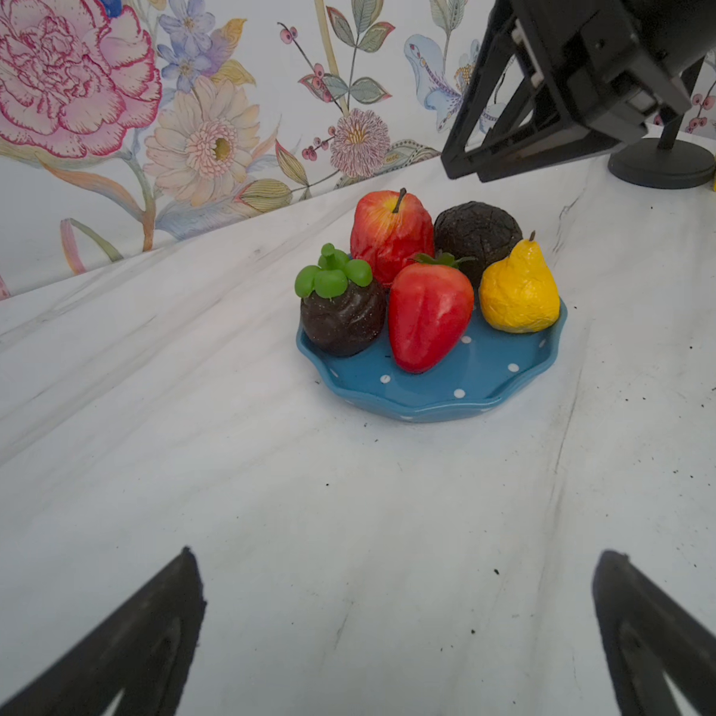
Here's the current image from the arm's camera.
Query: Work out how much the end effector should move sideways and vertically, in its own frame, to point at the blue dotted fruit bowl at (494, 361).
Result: 0.07 m right; 0.04 m down.
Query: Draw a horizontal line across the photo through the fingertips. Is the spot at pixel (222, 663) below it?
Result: Yes.
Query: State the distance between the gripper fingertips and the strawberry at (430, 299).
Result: ~0.18 m.
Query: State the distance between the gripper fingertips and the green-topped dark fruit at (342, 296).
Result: ~0.18 m.
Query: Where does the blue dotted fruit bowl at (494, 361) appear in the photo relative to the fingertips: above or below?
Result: Above.
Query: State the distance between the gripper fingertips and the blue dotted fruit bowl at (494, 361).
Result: ~0.20 m.
